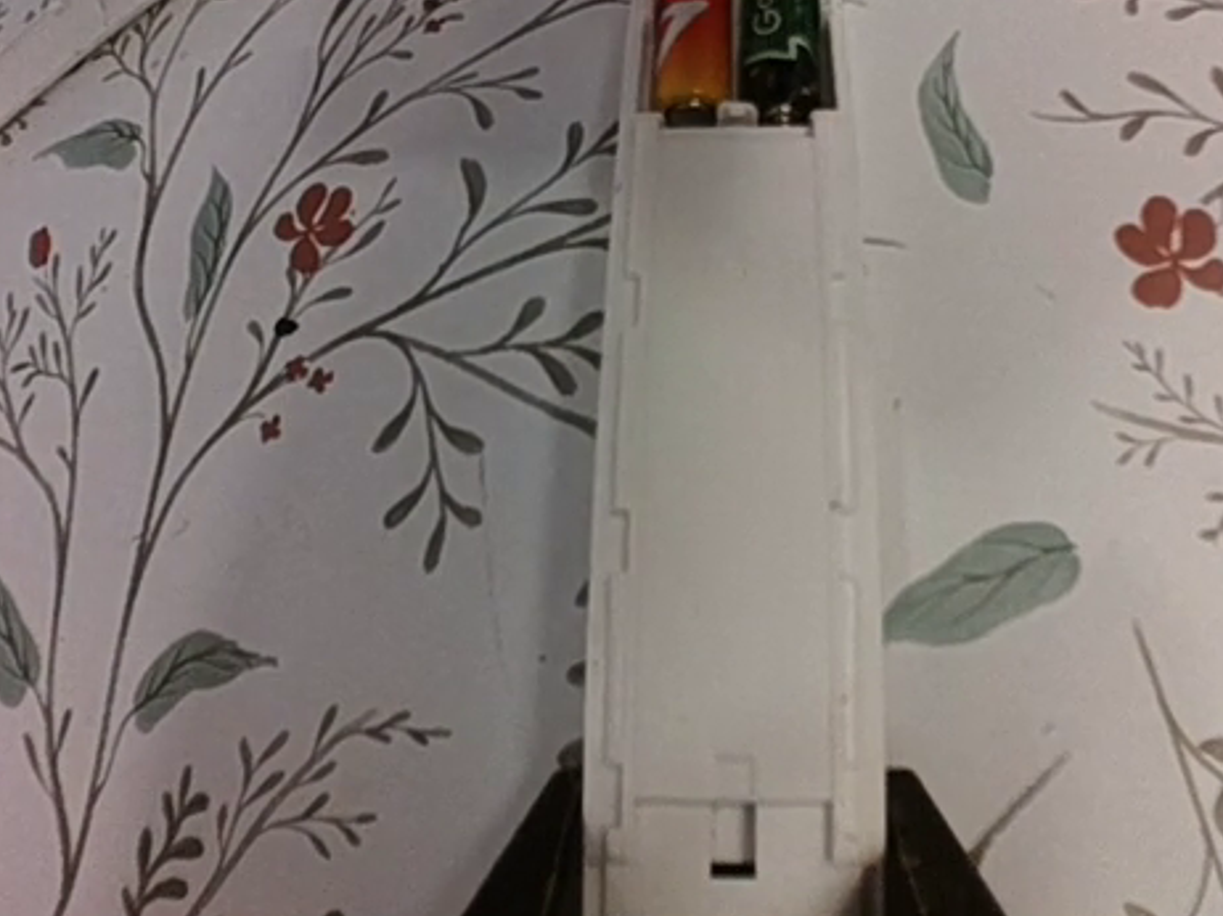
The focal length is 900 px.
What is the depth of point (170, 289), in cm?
13.1
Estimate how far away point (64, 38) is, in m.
0.157
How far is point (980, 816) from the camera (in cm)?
9.5
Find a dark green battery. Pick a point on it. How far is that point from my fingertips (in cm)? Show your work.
Where the fingertips would meet: at (732, 808), depth ≈ 9.4 cm
Dark green battery: at (779, 51), depth ≈ 11.0 cm
Ahead = object depth − fingertip depth = 11.0 − 9.4 = 1.6 cm
Right of the fingertips ≈ 0.6 cm
Down from the fingertips ≈ -9.0 cm
Straight-line distance = √(ahead² + right² + down²) = √(1.6² + 0.6² + (-9.0)²) = 9.2 cm
